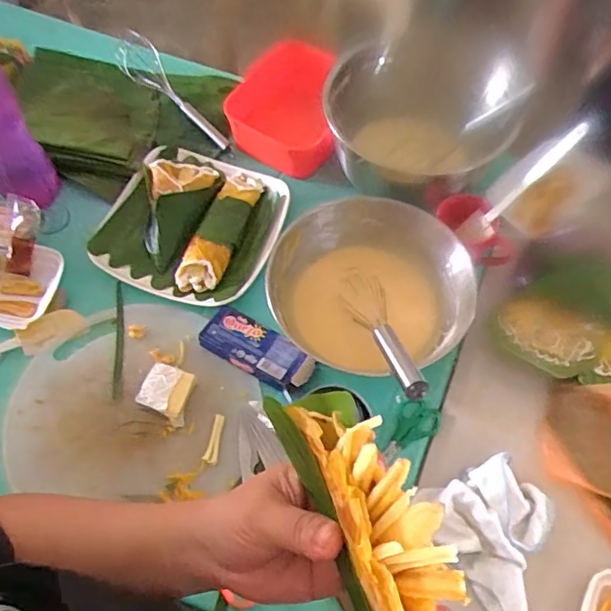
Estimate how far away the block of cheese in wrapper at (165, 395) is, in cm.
68.2
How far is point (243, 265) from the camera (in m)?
0.792
